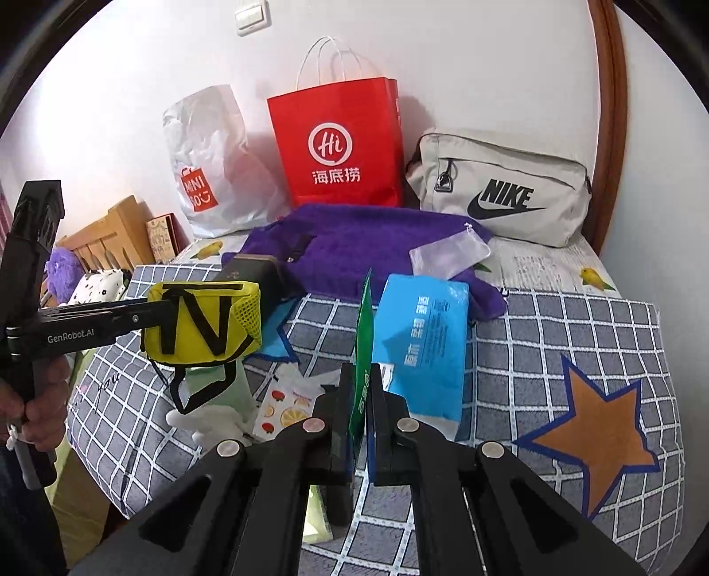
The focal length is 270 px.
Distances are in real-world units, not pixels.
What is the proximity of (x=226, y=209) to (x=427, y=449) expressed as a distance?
558 mm

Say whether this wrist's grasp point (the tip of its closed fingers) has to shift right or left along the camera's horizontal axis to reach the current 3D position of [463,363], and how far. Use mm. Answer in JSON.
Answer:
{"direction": "right", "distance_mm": 80}

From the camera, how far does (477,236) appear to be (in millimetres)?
342

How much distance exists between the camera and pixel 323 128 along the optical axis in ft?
1.366

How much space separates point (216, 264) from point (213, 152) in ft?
0.714

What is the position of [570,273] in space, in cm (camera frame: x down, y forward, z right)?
(-4.5, 34.1, 33.8)

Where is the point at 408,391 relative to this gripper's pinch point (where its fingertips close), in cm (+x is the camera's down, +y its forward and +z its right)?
(2.9, 5.9, 3.4)

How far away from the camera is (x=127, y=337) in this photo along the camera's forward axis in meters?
0.342

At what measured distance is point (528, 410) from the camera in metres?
0.209

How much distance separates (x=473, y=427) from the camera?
20.6 centimetres

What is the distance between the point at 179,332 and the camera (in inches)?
7.03

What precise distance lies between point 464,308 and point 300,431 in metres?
0.207

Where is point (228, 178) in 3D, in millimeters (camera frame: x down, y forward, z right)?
(-234, 437, -251)

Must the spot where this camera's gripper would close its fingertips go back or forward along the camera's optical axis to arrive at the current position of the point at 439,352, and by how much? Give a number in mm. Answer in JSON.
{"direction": "forward", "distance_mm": 79}

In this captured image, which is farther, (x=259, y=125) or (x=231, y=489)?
(x=259, y=125)

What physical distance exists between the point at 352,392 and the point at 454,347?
137mm

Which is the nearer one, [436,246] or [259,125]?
[436,246]

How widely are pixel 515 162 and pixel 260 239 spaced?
1.501 feet

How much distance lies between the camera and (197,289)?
0.202 metres

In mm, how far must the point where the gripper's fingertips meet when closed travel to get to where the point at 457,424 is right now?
95

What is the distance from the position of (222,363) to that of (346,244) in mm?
305

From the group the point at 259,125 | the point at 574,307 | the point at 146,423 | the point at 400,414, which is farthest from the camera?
the point at 259,125

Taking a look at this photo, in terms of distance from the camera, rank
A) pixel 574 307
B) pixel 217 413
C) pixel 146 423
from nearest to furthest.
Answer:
1. pixel 217 413
2. pixel 146 423
3. pixel 574 307

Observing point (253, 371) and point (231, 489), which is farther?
point (253, 371)

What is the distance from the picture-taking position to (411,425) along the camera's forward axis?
78 mm

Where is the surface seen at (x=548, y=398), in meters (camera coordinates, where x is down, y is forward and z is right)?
(0.097, 0.212, 0.187)

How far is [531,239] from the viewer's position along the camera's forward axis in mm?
407
